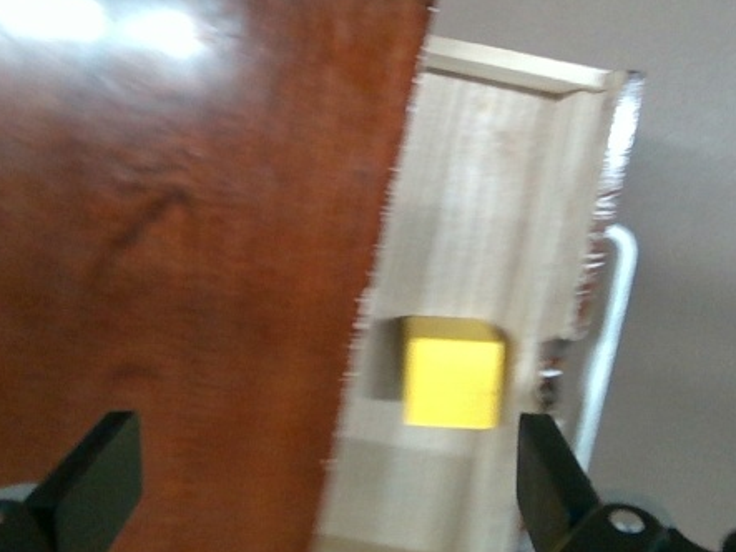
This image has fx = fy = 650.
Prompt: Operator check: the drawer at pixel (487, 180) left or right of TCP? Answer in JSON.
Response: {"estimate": "right"}

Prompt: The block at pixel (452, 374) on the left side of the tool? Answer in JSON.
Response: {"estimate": false}

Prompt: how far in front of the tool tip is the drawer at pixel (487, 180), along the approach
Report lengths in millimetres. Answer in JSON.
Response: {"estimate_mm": 233}

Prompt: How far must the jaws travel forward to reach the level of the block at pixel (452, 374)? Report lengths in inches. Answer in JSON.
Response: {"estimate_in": 7.3}

